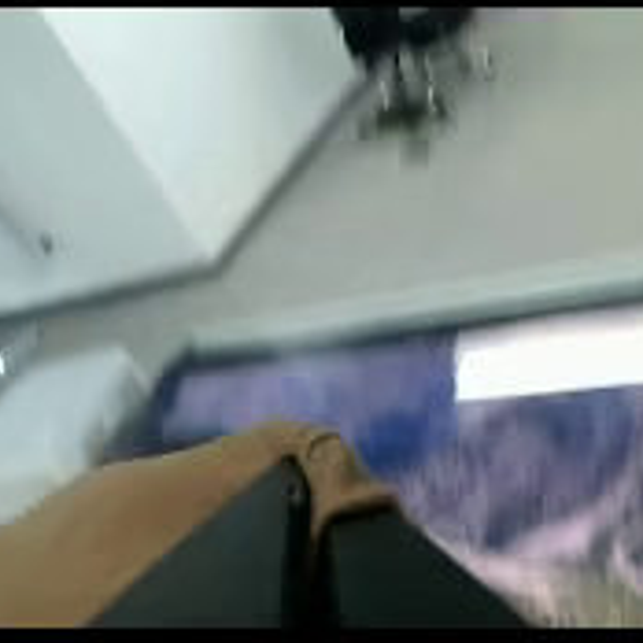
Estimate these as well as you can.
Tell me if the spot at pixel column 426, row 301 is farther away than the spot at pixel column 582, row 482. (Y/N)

Y.

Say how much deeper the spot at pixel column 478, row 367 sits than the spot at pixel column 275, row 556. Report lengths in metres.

0.96 m farther.

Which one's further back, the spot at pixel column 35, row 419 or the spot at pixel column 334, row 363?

The spot at pixel column 35, row 419 sits farther back.

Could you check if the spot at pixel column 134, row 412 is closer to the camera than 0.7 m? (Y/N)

N.

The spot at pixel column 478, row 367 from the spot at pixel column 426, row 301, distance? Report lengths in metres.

roughly 0.20 m

